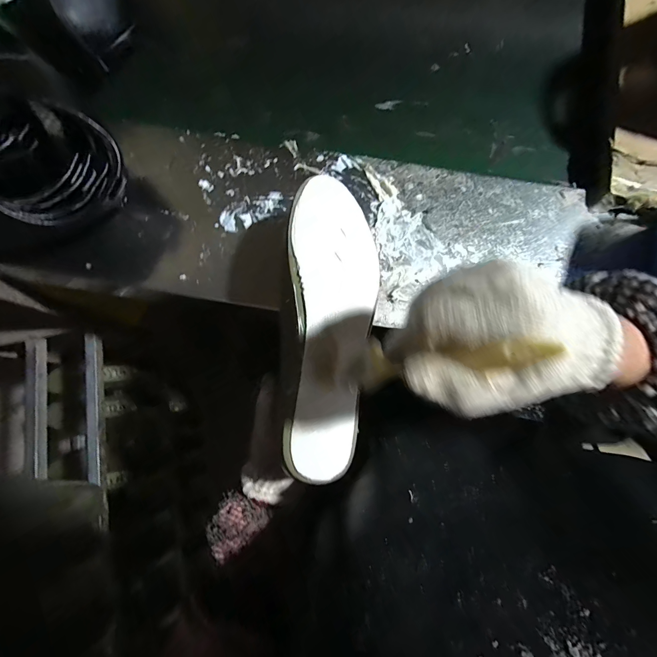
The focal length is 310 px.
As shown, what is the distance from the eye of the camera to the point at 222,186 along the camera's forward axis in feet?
1.25

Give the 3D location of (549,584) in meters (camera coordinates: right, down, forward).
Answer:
(0.119, 0.138, 0.165)

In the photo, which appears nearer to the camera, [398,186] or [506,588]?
[506,588]

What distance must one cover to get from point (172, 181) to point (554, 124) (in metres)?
0.53

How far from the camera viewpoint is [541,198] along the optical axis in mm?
381

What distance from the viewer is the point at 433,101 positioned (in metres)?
0.43

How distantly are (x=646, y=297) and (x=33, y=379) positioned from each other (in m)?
0.78

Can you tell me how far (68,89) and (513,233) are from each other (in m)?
0.65

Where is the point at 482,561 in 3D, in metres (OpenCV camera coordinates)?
(0.090, 0.137, 0.180)

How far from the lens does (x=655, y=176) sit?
36.5cm

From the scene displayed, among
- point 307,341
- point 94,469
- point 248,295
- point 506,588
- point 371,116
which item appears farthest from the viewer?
point 94,469

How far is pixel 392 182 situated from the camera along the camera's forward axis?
378 mm

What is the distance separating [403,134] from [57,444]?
2.889ft

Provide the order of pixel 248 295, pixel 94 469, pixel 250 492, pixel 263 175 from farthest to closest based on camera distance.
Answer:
pixel 94 469, pixel 263 175, pixel 248 295, pixel 250 492

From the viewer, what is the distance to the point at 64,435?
0.67 meters

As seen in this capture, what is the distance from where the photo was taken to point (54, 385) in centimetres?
70.0

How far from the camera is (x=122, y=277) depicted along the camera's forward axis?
38.0cm

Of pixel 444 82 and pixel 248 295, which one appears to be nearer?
pixel 248 295

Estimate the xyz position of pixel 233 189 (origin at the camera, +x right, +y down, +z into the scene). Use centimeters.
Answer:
(-11.7, -17.2, 38.0)

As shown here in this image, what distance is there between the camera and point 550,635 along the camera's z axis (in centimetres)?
14.4

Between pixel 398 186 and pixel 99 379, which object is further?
pixel 99 379

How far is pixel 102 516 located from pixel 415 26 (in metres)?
0.89

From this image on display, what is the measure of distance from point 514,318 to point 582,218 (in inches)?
13.69
